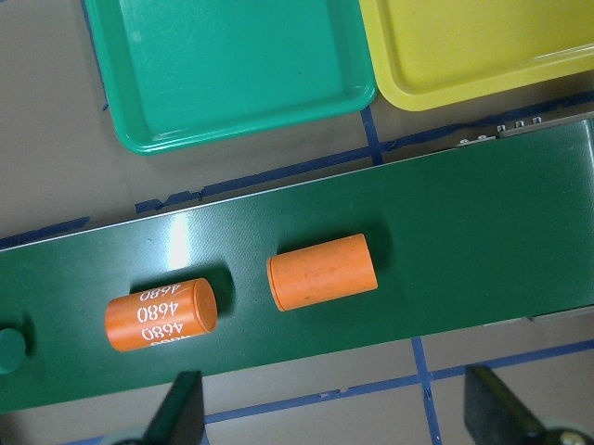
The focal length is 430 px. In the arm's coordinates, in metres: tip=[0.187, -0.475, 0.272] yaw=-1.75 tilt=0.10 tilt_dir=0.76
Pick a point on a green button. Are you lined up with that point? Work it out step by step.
Green button: at (11, 338)
Going straight down, the gripper lands at: (332, 283)
Offset right in the picture ~ -0.292 m
Offset up in the picture ~ -0.055 m
Picture right, in the arm's axes = (cos(yaw), sin(yaw)) = (cos(-1.75), sin(-1.75)) = (-0.178, -0.984)
Picture up, in the arm's axes = (-sin(yaw), cos(yaw)) = (0.984, -0.178)
Move = offset right * picture right + offset up * picture up = -0.292 * (-0.178, -0.984) + (-0.055) * (0.984, -0.178) = (-0.002, 0.297) m
Target = tip + move = (0.187, -0.475) + (-0.002, 0.297) = (0.185, -0.178) m
Length of the move = sqrt((-0.002)**2 + 0.297**2) = 0.297 m
Lined up (within 0.02 m)? 0.297 >= 0.02, so no
